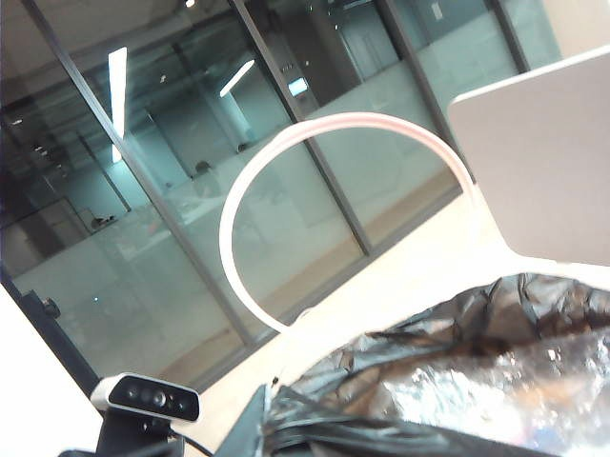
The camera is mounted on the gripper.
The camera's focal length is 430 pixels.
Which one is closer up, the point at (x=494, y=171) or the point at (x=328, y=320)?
point at (x=494, y=171)
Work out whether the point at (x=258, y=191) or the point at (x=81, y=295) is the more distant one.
point at (x=258, y=191)
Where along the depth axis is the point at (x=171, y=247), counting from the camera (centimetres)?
271
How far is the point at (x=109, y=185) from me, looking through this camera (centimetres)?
266
